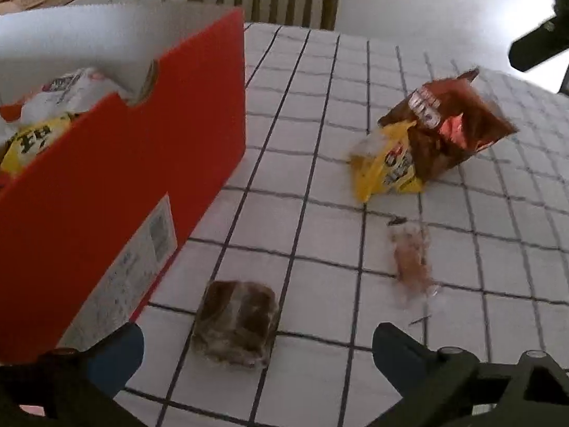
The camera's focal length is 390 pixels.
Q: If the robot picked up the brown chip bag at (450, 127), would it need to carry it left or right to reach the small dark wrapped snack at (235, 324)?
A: Left
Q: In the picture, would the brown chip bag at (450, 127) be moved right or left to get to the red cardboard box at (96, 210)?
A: Left
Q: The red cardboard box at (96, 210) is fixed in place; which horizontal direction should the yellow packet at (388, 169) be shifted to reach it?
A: Left
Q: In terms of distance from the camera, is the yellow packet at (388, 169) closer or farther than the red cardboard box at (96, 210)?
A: Farther
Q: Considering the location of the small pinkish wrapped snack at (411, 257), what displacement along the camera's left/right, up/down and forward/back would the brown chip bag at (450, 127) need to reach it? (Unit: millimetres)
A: Left 46 millimetres; down 85 millimetres; back 33 millimetres
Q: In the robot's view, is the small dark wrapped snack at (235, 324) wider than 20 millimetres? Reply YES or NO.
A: YES
